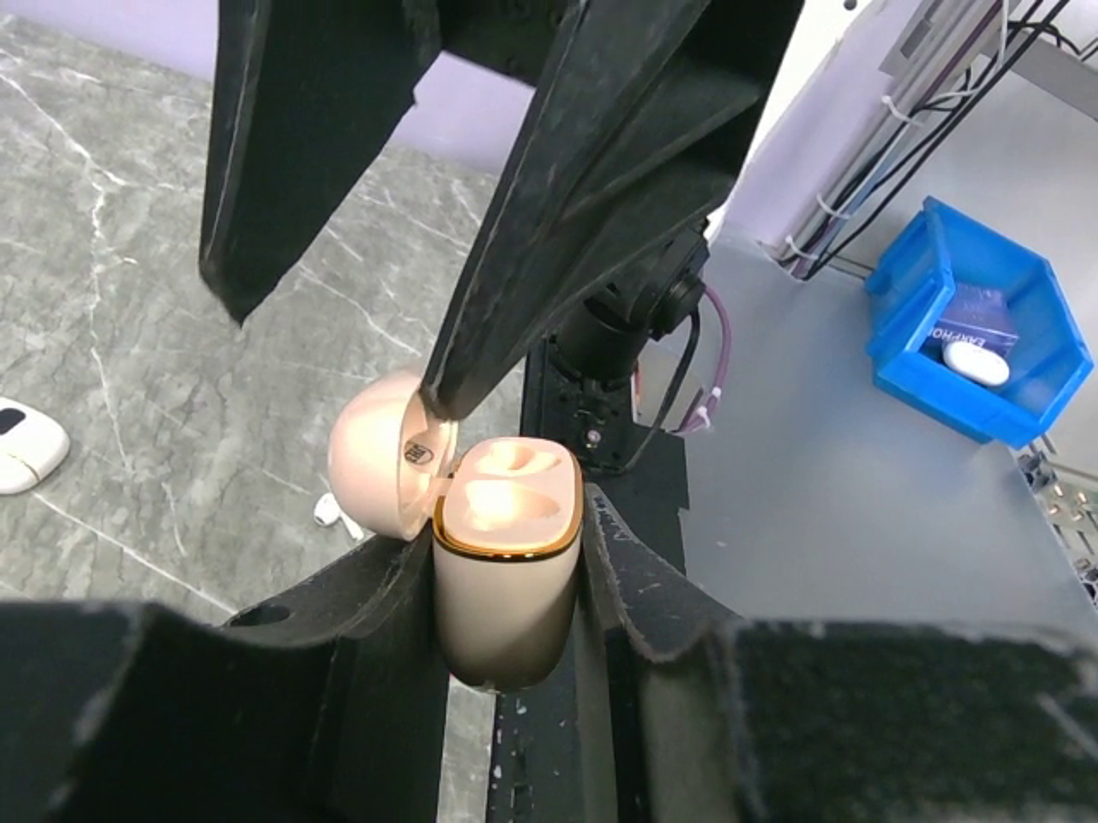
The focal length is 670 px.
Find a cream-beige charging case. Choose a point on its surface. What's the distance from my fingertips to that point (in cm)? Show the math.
Where the fingertips would meet: pixel (520, 495), depth ~ 14.9 cm
Cream-beige charging case: pixel (505, 510), depth ~ 10.6 cm
Forward = object depth - fingertip depth = 10.6 - 14.9 = -4.3 cm
Right of the fingertips ~ -0.1 cm
Down from the fingertips ~ -0.3 cm
Total distance = sqrt(forward**2 + right**2 + down**2) = sqrt((-4.3)**2 + (-0.1)**2 + (-0.3)**2) = 4.3 cm
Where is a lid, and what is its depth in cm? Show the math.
Pixel: (390, 450)
Edge pixels: (359, 523), (420, 383)
Apparent span = sqrt((420 - 359)**2 + (523 - 383)**2) = 153 px
Actual span ~ 2.3 cm
Distance from the camera = focal length * actual span / apparent span = 670 * 2.3 / 153 = 10.1 cm
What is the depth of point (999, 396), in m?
0.604
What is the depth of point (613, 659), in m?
0.061
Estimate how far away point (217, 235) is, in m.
0.110
